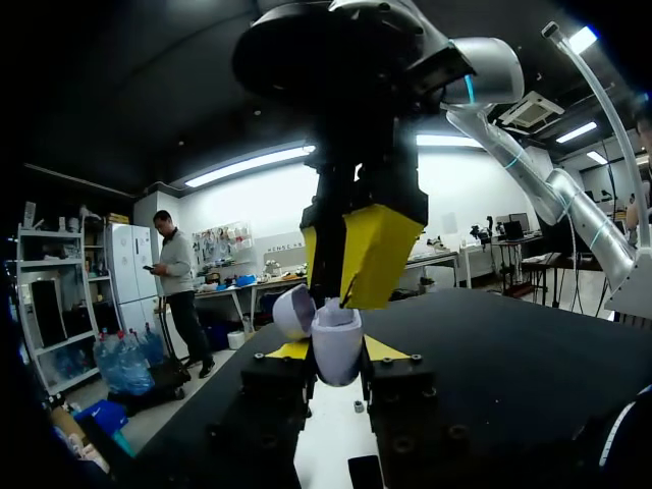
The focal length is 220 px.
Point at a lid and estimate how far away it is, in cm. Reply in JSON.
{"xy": [293, 311], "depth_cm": 8.7}
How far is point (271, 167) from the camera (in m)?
3.17
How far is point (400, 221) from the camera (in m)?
0.08
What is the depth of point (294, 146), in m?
2.73
